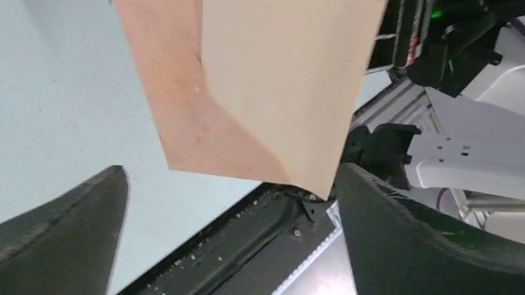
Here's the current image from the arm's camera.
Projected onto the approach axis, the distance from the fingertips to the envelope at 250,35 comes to 11.1 centimetres.
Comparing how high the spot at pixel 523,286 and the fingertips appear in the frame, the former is lower.
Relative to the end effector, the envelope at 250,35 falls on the right.
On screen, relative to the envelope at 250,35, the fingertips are lower.
